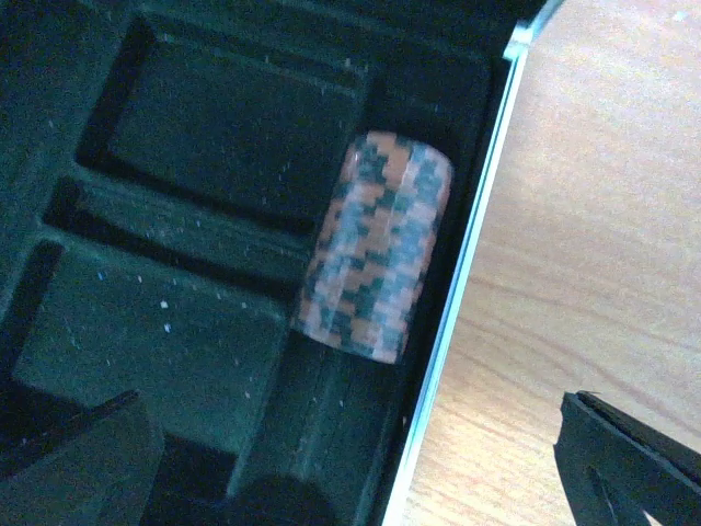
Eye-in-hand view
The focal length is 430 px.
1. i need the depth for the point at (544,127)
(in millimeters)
187
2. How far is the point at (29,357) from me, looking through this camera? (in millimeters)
159
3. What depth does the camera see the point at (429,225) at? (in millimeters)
140
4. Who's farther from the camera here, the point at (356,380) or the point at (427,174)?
point at (356,380)
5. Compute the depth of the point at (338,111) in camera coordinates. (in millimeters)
176
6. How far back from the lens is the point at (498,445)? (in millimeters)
168
